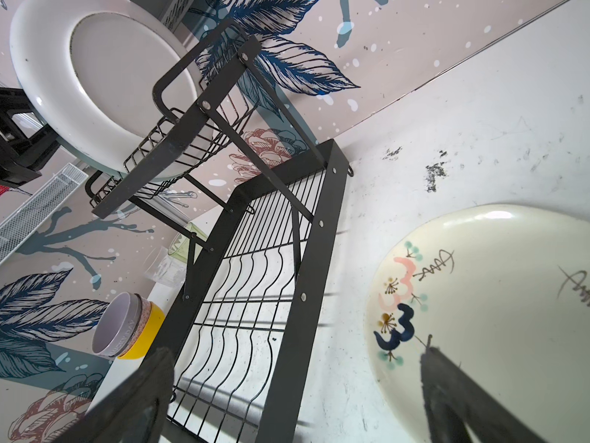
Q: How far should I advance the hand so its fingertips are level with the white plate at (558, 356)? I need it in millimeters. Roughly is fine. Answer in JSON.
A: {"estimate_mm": 47}
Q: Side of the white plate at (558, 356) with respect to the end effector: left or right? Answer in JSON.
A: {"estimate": "right"}
